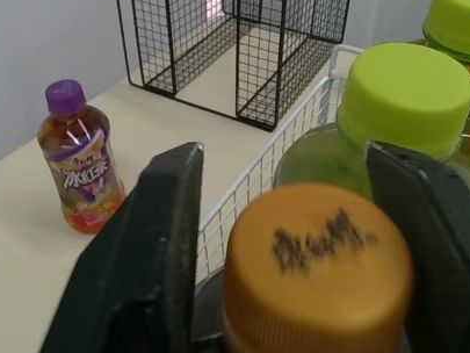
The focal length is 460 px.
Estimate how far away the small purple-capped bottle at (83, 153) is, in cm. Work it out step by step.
True size ≈ 5.3 cm
Edge pixels: (49, 166), (109, 145)
Size in pixels = √((109 - 49)² + (166 - 145)²) = 64 px
Distance from the camera = focal length × true size / size in pixels = 460 × 5.3 / 64 = 38.1 cm
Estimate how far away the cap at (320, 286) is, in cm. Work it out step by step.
True size ≈ 2.7 cm
Edge pixels: (224, 286), (413, 286)
Size in pixels = 413 - 224 = 189 px
Distance from the camera = focal length × true size / size in pixels = 460 × 2.7 / 189 = 6.6 cm
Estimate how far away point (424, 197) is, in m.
0.07
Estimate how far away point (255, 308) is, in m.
0.06
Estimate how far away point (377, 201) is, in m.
0.09
